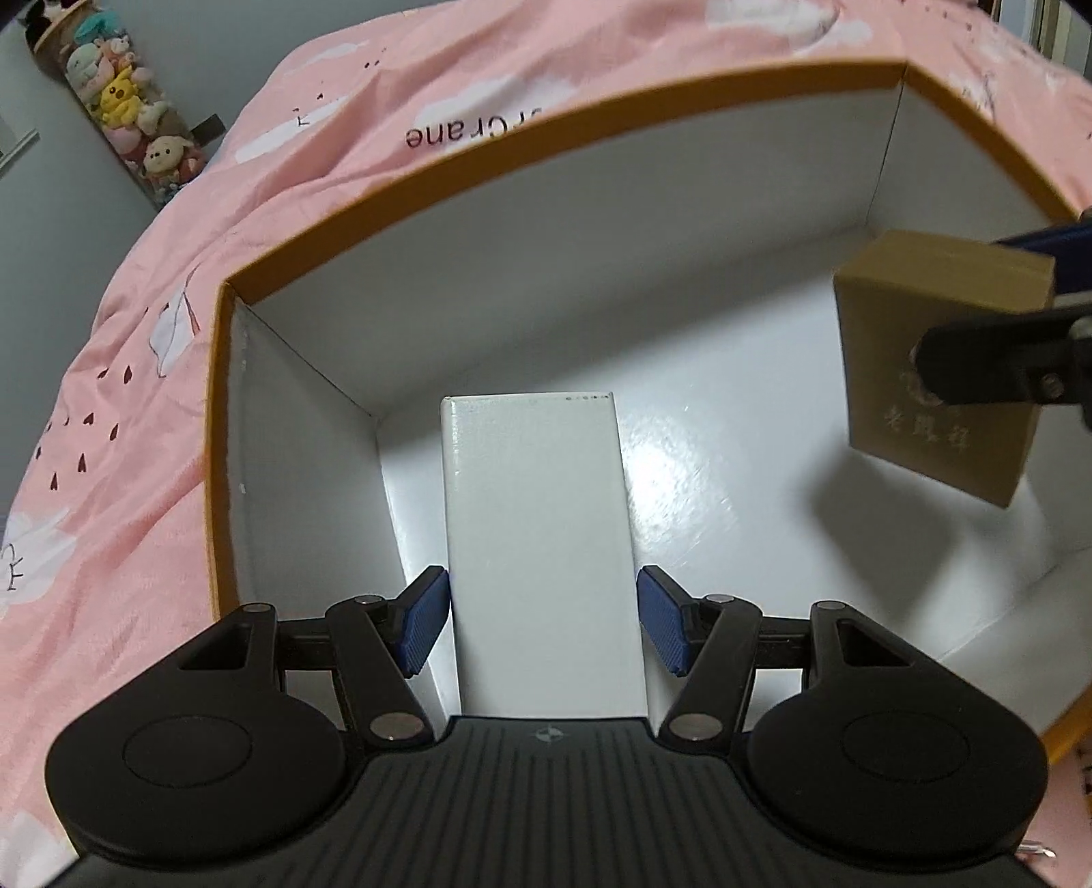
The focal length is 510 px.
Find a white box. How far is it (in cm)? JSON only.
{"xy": [538, 546], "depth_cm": 14.8}
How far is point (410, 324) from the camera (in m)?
0.194
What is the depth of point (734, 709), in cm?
6.1
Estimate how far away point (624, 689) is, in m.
0.138
